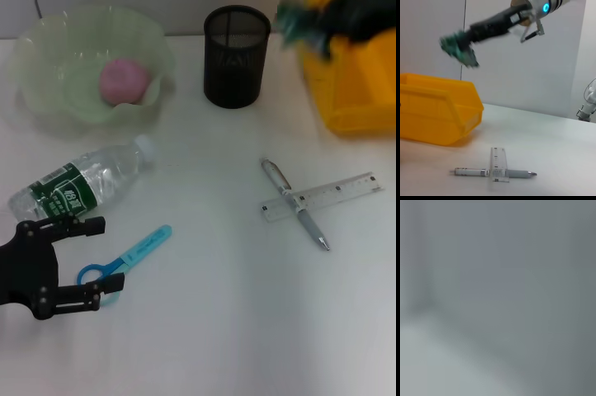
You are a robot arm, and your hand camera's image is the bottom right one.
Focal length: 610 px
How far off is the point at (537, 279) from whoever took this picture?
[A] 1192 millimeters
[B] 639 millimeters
[B] 639 millimeters
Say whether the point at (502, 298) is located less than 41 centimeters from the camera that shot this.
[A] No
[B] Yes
[A] No
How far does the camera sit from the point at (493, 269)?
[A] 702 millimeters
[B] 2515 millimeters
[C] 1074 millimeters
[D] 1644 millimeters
[A] 702 millimeters
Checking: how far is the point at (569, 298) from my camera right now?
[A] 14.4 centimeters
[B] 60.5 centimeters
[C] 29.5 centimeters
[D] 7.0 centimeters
[B] 60.5 centimeters
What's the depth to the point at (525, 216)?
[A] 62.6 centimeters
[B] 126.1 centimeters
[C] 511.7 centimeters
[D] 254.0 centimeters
[A] 62.6 centimeters
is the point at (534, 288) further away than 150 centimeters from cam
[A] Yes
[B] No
[B] No
